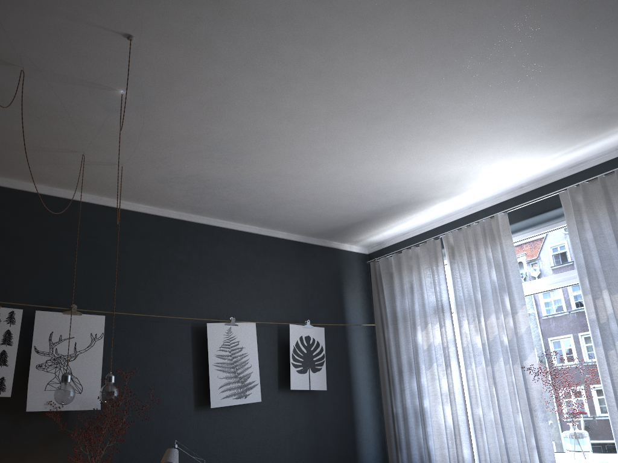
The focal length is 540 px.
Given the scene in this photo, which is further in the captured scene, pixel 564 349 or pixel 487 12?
pixel 564 349

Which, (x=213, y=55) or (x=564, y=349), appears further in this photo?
(x=564, y=349)

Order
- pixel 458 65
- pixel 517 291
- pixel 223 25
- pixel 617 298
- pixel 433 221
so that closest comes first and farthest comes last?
pixel 223 25 → pixel 458 65 → pixel 617 298 → pixel 517 291 → pixel 433 221

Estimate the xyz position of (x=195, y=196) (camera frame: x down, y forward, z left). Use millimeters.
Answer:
(-343, 4248, 898)

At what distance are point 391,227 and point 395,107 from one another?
2.16 metres

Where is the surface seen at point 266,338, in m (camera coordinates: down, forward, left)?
(0.87, 4.73, 0.38)

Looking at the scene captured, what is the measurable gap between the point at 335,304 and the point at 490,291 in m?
1.58

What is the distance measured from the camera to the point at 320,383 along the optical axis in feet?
15.8

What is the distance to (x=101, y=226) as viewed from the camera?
13.5 ft

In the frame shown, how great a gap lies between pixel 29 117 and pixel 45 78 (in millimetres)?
423

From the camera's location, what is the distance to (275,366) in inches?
185

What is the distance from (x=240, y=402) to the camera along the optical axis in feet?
14.1

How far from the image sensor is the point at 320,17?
2445mm

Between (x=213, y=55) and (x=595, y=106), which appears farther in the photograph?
(x=595, y=106)

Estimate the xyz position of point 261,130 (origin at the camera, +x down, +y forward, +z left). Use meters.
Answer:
(-0.69, 3.35, 0.30)

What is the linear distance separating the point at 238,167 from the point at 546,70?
205 centimetres

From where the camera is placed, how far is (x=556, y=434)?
4.16 meters

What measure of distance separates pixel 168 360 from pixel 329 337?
5.44ft

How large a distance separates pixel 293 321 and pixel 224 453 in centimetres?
131

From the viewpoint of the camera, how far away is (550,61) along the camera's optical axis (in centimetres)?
286

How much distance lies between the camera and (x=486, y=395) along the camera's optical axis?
4.24m

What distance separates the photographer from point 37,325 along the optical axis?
354 centimetres

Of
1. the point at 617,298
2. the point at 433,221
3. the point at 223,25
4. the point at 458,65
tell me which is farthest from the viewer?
the point at 433,221
